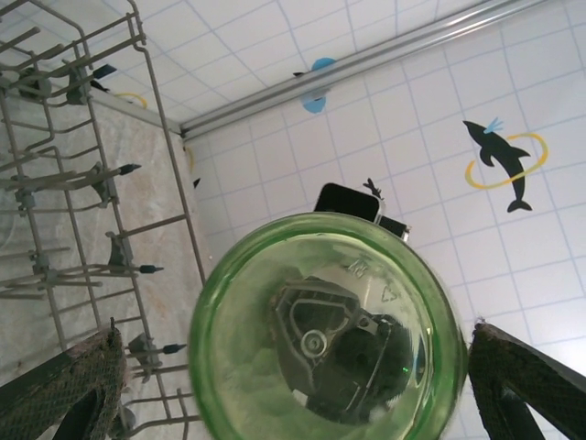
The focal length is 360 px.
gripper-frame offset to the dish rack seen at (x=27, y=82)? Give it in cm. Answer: left 27.3 centimeters, up 3.3 centimeters and forward 31.7 centimeters
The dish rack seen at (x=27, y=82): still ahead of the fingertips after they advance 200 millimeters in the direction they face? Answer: yes
